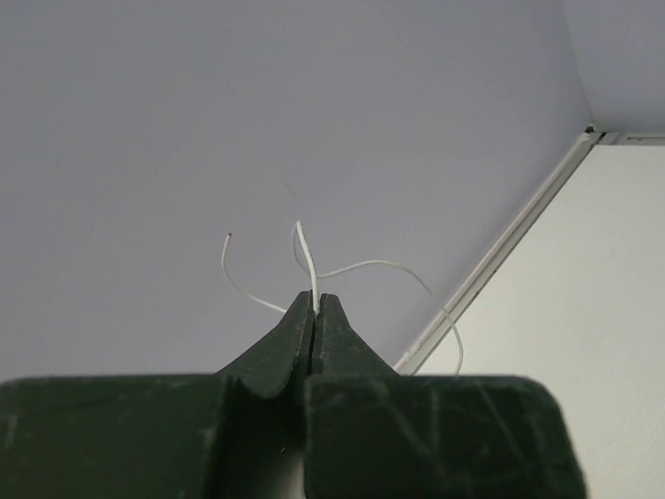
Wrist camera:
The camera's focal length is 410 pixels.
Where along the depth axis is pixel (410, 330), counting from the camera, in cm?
64
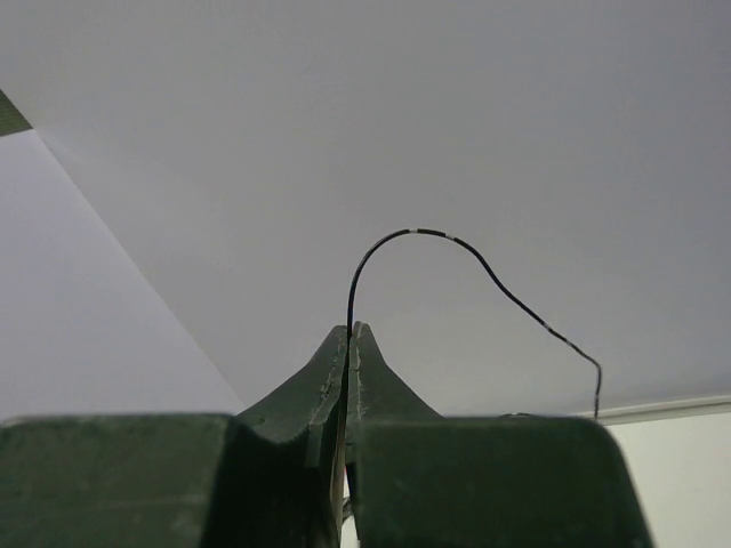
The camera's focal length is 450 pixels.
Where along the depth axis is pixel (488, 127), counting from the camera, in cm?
61
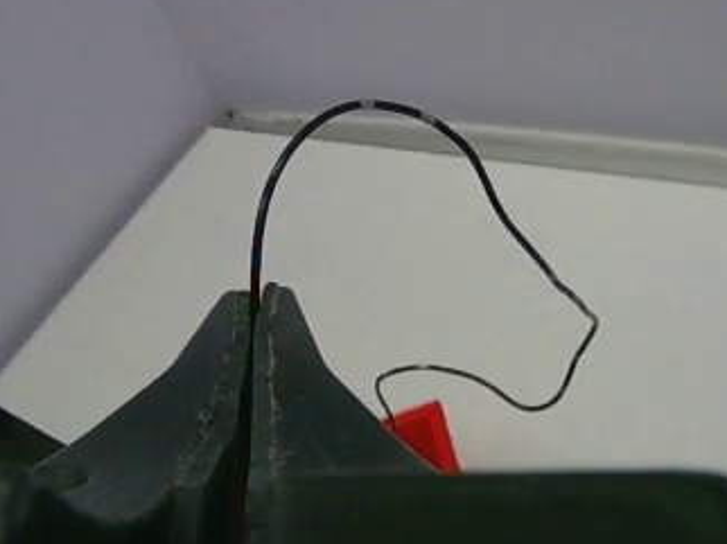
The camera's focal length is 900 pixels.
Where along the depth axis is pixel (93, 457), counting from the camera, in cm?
8
